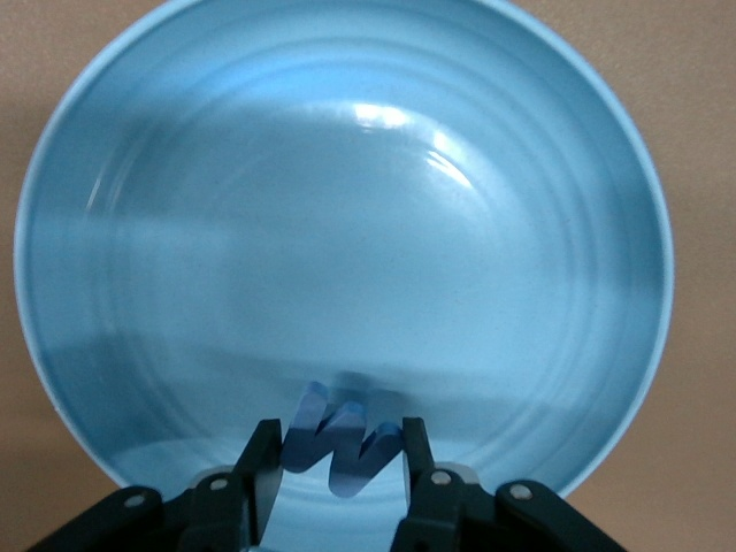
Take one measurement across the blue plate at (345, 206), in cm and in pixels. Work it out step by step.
Real size ≈ 18.9 cm
Opposite edges: (15, 276), (672, 276)
Size in the image = 672 - 15 = 657 px
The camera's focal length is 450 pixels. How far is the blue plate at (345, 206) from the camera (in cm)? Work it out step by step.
Depth = focal length · real size / size in the image = 450 · 18.9 / 657 = 12.9 cm
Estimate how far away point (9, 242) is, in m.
0.151
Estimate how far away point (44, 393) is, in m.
0.170
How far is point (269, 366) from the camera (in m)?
0.161
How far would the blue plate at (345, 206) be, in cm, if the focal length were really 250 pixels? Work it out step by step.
Depth = focal length · real size / size in the image = 250 · 18.9 / 657 = 7.2 cm
